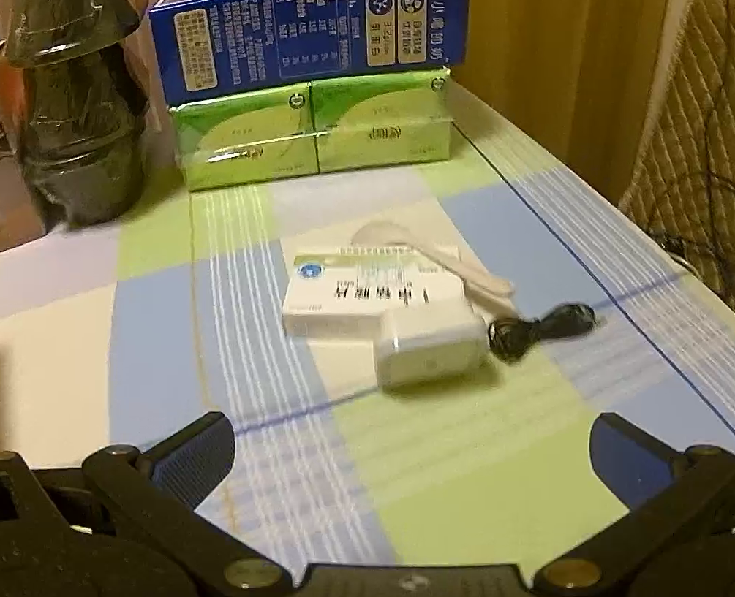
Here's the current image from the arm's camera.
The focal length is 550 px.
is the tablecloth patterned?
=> yes, it has a pattern of colored checks and stripes.
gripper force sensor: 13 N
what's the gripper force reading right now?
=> the gripper force sensor reads 13 N.
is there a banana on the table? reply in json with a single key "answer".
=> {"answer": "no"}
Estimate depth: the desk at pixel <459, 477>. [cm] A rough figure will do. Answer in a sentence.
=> That's 29 cm.
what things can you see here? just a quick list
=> white charger, small white box, spoon, bundled black cable, green packs, blue box, dark bottle-like object, checked tablecloth, gripper
